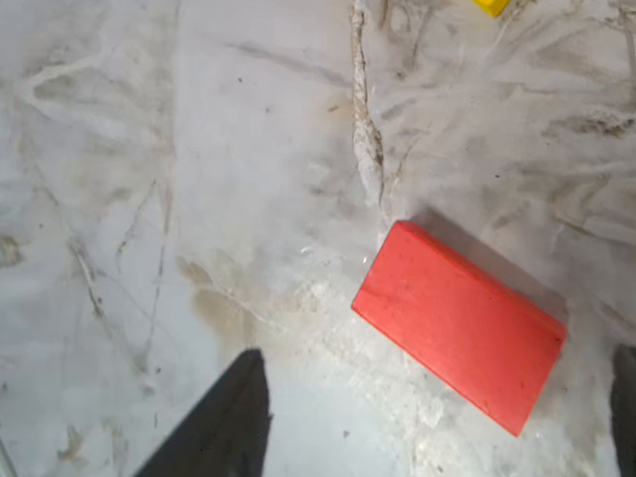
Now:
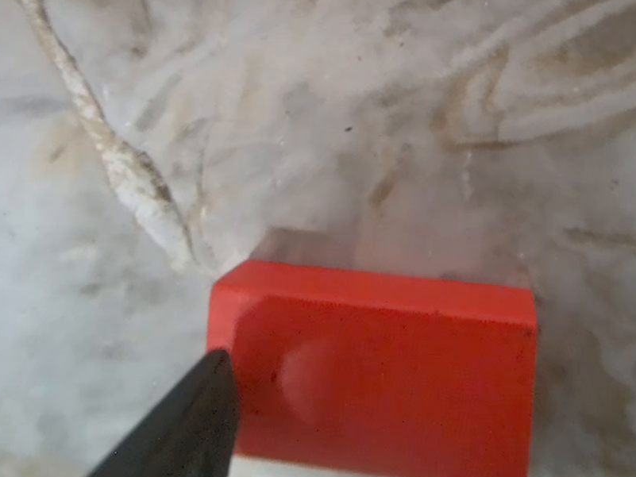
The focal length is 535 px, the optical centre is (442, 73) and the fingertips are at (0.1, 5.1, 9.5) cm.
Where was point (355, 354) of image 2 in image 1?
[451, 302]
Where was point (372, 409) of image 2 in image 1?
[448, 338]
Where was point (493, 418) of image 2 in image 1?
[516, 380]
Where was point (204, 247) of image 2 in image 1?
[388, 200]
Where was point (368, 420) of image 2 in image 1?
[443, 342]
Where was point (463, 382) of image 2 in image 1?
[510, 347]
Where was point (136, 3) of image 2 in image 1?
[411, 50]
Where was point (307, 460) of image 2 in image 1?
[398, 342]
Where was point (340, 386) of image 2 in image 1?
[435, 315]
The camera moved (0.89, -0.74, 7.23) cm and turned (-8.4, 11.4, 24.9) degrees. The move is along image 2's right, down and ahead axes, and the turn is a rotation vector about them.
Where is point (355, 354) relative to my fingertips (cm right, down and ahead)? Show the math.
Match in image 1: (451, 302)
Lens distortion: small
With the camera's turn undone = (451, 302) rotated by (8.4, -11.4, -24.9) degrees = (424, 215)
Disparity in y = 215 - 354 = -139 px
Pixels from centre = 215 - 73 = 142 px
Depth = (focal length * move down - pixels from centre * move ahead) / disparity = (535 * (-0.74) - 142 * 7.23) / (-139) = (-395.9 - 1026.66) / (-139) = -1422.56 / (-139) = 10.2 cm
Right of the camera ~ -1.7 cm
Down from the camera ~ 5.0 cm
From the fingertips = (right, down, depth) - fingertips = (-1.7, 5.0, 10.2) - (0.1, 5.1, 9.5) = (-1.8, -0.1, 0.7) cm
Is that point where the fingertips would close? maybe
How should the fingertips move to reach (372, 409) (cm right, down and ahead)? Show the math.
Match in image 1: (448, 338)
Lens distortion: small
With the camera's turn undone = (448, 338) rotated by (8.4, -11.4, -24.9) degrees = (436, 245)
Disparity in y = 245 - 409 = -164 px
Pixels from centre = 245 - 73 = 172 px
Depth = (focal length * move down - pixels from centre * move ahead) / disparity = (535 * (-0.74) - 172 * 7.23) / (-164) = (-395.9 - 1243.56) / (-164) = -1639.46 / (-164) = 10.0 cm
Right of the camera ~ -1.3 cm
Down from the camera ~ 5.9 cm
From the fingertips = (right, down, depth) - fingertips = (-1.3, 5.9, 10.0) - (0.1, 5.1, 9.5) = (-1.4, 0.8, 0.5) cm
Is that point where the fingertips would close? yes
